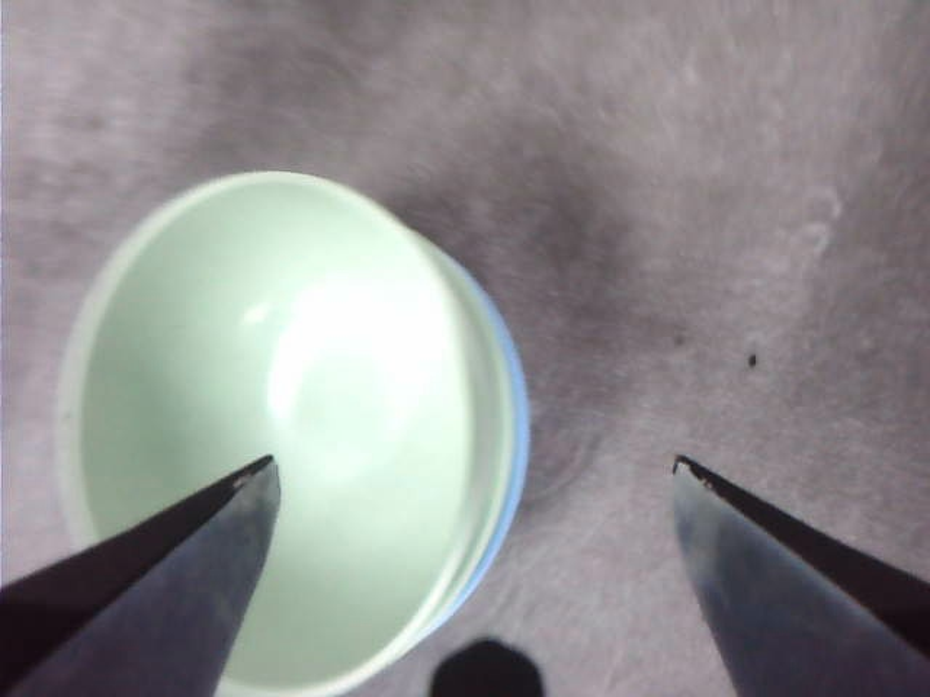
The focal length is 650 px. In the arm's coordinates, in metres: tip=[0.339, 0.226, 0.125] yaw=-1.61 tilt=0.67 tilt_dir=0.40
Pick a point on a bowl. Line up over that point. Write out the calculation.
Bowl: at (272, 315)
Going straight down, the gripper lands at: (566, 483)
Offset right in the image ≈ -0.098 m
Offset up in the image ≈ 0.058 m
Image right, in the arm's axes = (cos(yaw), sin(yaw)) = (cos(-1.61), sin(-1.61)) = (-0.039, -0.999)
Image up, in the arm's axes = (-sin(yaw), cos(yaw)) = (0.999, -0.039)
Move = offset right × image right + offset up × image up = -0.098 × (-0.039, -0.999) + 0.058 × (0.999, -0.039) = (0.062, 0.096) m
Target = tip + move = (0.339, 0.226) + (0.062, 0.096) = (0.401, 0.322) m
Distance to move = √(0.062² + 0.096²) = 0.114 m
Lined up to begin with (within 0.02 m)? 0.114 ≥ 0.02, so no
